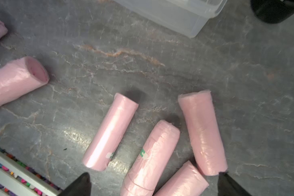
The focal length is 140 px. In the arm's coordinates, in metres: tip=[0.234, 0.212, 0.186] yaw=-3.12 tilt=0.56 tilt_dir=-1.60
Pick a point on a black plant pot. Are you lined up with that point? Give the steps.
Black plant pot: pixel (278, 4)
Going straight down, the gripper lands at: (150, 145)
Offset right in the image ~ 0.226 m
Offset up in the image ~ 0.233 m
Image right, in the arm's axes = (cos(yaw), sin(yaw)) = (cos(-3.12), sin(-3.12)) = (-1.000, -0.022)
Image up, in the arm's axes = (-sin(yaw), cos(yaw)) = (0.022, -1.000)
Move = offset right * image right + offset up * image up = 0.226 * (-1.000, -0.022) + 0.233 * (0.022, -1.000) = (-0.221, -0.238) m
Goal = tip + move = (0.234, 0.212) + (-0.221, -0.238) = (0.013, -0.026) m
Distance to move = sqrt((-0.221)**2 + (-0.238)**2) = 0.325 m
Lined up (within 0.02 m)? 0.325 >= 0.02, so no
